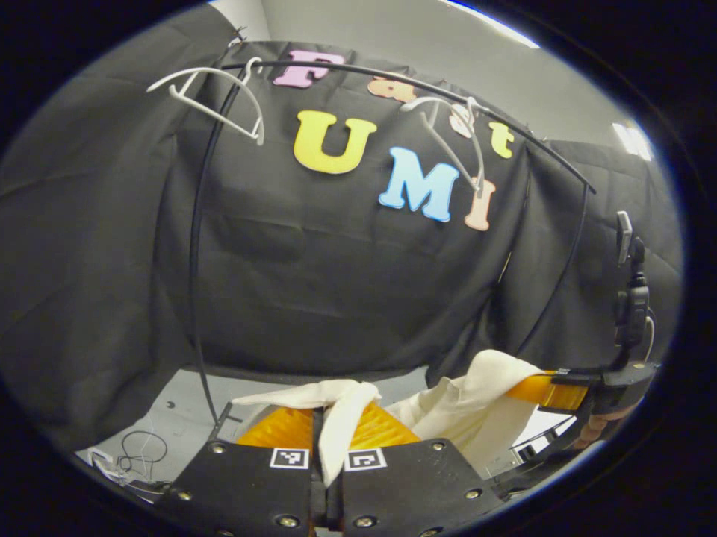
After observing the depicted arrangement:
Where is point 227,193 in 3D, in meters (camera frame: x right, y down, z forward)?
(-0.465, -0.315, 0.731)

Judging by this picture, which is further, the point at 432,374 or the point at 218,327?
the point at 432,374

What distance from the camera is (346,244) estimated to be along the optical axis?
2.982 ft

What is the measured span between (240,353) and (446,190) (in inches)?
48.88

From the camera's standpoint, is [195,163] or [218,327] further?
[218,327]

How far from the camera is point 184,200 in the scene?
74.6 cm

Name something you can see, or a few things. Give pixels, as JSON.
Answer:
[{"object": "cream cloth garment", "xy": [447, 406]}]

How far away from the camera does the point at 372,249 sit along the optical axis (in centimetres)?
94.1

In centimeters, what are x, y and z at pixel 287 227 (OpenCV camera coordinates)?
(-25.8, -17.4, 83.4)

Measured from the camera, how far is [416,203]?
901 mm

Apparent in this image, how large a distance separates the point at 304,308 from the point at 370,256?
0.366 meters

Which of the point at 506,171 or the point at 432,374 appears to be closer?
the point at 506,171

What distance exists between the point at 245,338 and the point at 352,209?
78.6 cm

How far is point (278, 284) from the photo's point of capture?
895 mm

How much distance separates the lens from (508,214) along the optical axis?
3.131 ft

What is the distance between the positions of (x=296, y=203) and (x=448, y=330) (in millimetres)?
1017

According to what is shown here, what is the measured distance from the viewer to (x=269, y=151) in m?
0.731

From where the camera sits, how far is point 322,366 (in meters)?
1.117
